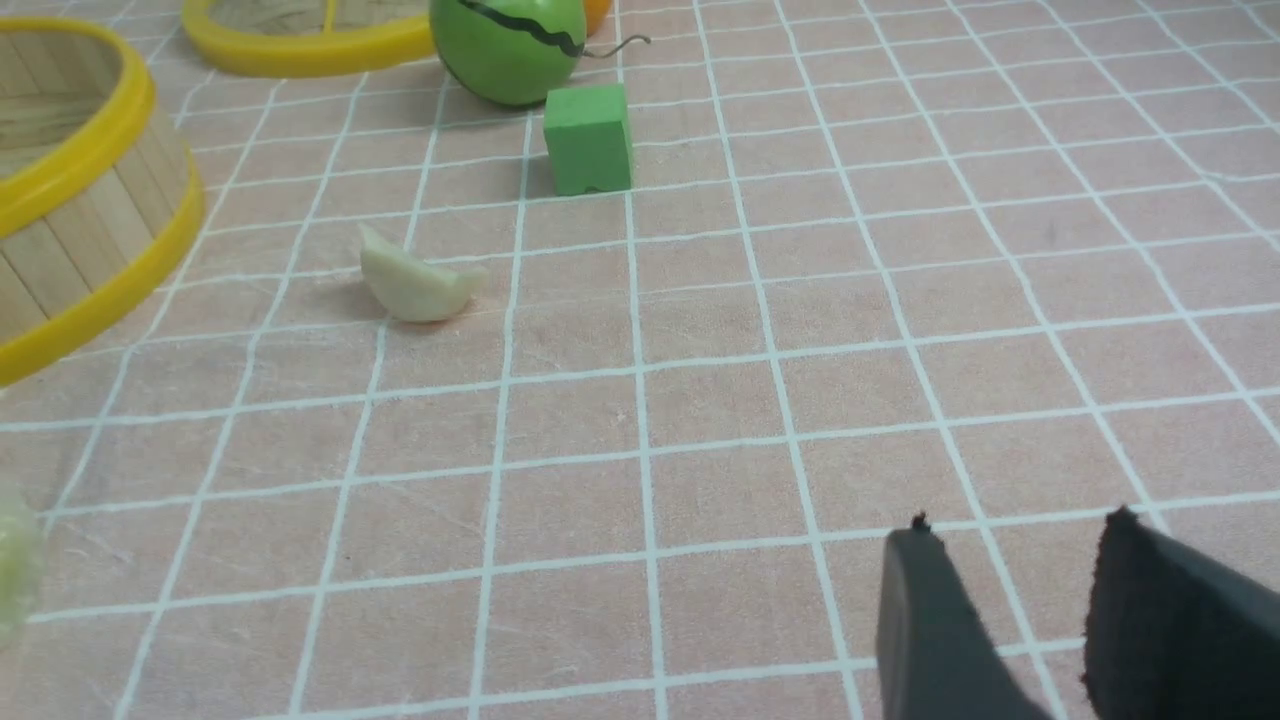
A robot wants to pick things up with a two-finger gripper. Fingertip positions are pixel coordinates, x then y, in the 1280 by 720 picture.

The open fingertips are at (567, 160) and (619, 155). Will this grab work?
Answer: No

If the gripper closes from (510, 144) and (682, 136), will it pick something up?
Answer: Yes

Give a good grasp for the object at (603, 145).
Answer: [[532, 162], [654, 153]]

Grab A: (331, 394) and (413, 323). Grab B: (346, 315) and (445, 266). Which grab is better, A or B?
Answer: B

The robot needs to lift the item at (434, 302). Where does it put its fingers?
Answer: [[327, 280], [514, 296]]

